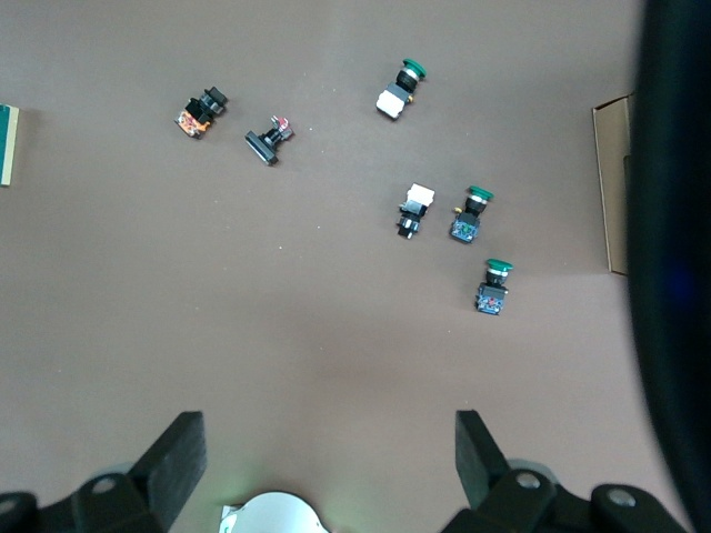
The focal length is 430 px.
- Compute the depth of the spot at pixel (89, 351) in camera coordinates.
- 70.5 cm
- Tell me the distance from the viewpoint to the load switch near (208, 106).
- 62.0 cm
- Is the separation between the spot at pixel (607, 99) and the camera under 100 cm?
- yes
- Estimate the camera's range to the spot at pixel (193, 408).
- 70.7 cm
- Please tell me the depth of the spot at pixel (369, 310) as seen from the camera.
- 67.2 cm
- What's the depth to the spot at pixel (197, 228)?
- 66.9 cm
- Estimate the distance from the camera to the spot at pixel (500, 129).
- 62.8 cm
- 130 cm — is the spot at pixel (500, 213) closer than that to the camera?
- yes
